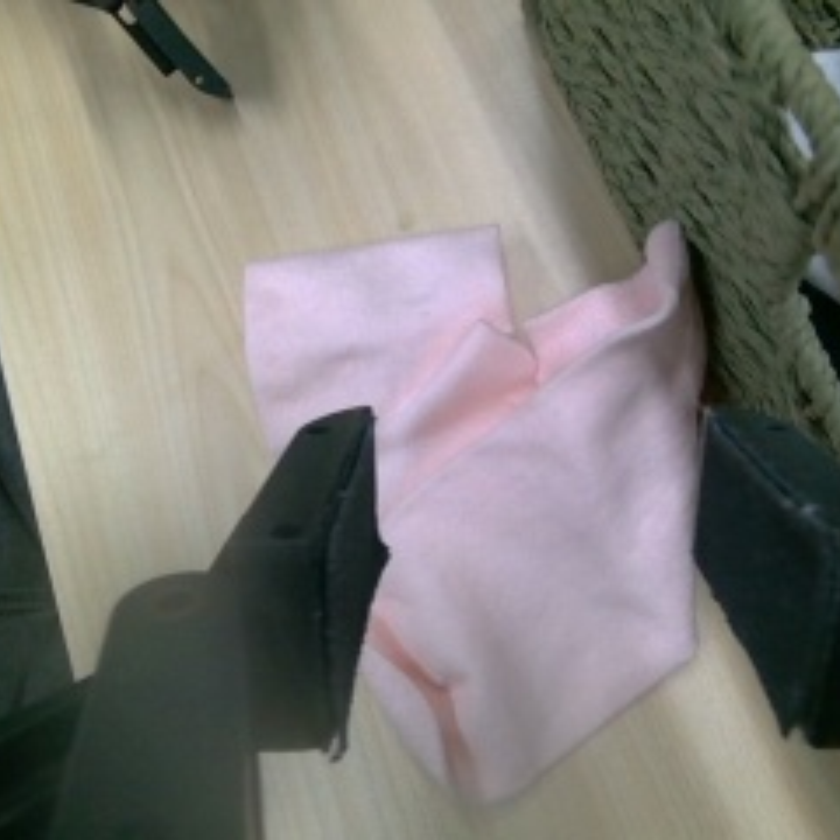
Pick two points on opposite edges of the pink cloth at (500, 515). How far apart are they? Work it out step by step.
Real size ≈ 15.3 cm
Opposite edges: (456, 231), (541, 771)
Size in the image = √((541 − 456)² + (771 − 231)²) = 547 px
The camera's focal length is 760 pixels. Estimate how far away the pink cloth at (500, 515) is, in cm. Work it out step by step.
Distance from the camera = focal length × real size / size in the image = 760 × 15.3 / 547 = 21.3 cm
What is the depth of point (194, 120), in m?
0.273
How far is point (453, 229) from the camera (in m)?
0.243
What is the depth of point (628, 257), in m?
0.229
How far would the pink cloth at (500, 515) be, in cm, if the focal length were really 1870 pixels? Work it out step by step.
Distance from the camera = focal length × real size / size in the image = 1870 × 15.3 / 547 = 52.3 cm
